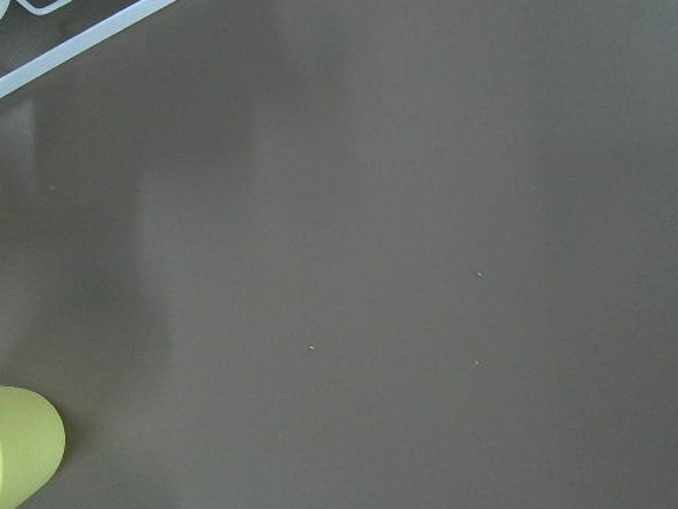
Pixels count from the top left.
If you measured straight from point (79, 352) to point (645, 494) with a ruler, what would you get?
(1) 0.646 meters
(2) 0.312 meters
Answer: 2
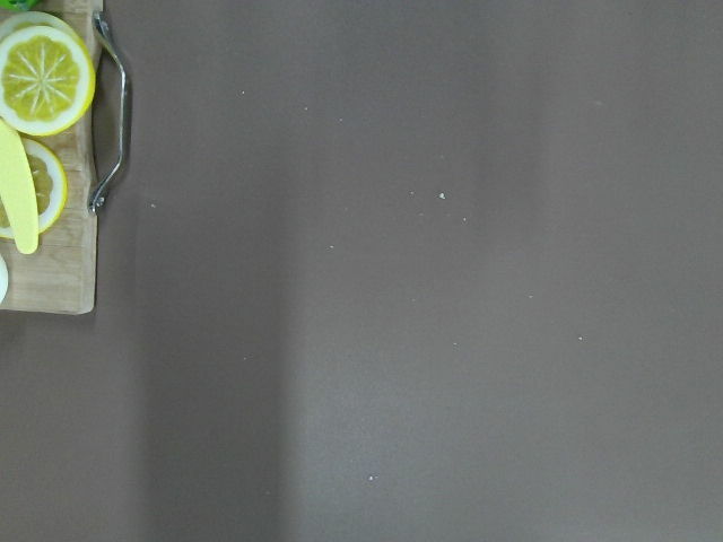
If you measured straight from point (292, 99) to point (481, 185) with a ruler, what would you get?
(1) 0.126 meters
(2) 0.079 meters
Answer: 1
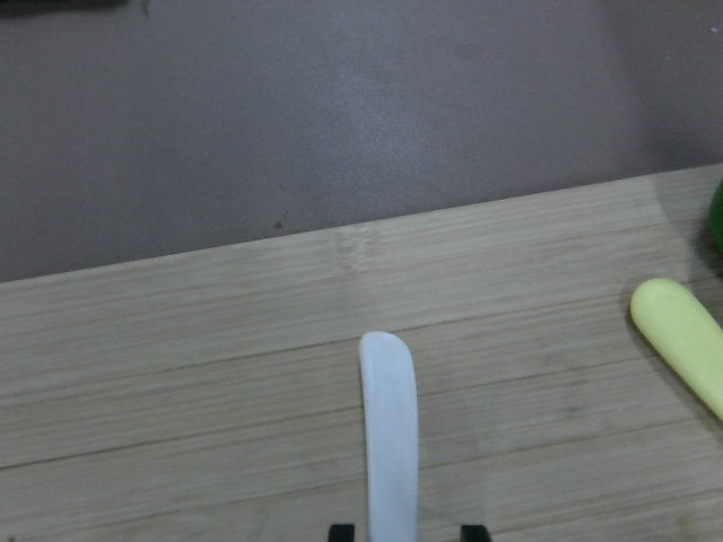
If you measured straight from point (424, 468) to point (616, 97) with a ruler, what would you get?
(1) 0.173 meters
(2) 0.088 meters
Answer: 1
